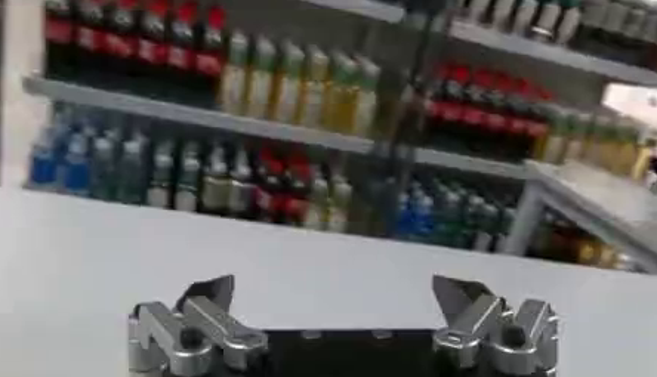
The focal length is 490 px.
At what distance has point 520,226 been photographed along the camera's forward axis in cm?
135.1

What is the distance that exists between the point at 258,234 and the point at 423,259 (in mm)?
200

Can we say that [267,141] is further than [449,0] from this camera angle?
Yes

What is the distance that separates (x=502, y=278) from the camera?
1.942ft

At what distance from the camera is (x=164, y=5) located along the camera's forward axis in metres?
1.226

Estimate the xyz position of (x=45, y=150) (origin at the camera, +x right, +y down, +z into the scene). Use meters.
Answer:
(-0.720, -0.097, 1.202)

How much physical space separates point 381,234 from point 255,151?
1.489ft

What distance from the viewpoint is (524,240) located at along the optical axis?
135.7 centimetres

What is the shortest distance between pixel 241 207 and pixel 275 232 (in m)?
0.820

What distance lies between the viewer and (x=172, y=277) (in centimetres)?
42.5

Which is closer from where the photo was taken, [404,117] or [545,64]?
[404,117]

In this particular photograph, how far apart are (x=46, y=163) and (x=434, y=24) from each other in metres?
1.016

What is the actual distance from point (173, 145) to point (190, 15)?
37.5 centimetres

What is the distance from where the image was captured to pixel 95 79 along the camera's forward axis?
117.3 cm

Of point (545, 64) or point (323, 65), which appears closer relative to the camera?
point (323, 65)

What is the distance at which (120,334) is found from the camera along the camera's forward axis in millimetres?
346

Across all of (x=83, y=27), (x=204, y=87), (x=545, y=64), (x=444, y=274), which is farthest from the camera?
(x=545, y=64)

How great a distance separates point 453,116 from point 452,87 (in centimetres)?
8.0

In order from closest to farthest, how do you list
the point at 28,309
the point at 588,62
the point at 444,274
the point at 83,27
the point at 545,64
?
the point at 28,309, the point at 444,274, the point at 83,27, the point at 588,62, the point at 545,64

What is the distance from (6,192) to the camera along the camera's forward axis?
481 mm

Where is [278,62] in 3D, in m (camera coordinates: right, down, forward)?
(-0.132, -0.334, 1.279)

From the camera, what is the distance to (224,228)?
531 millimetres

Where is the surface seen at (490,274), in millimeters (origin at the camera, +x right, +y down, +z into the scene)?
(193, 102, 597)
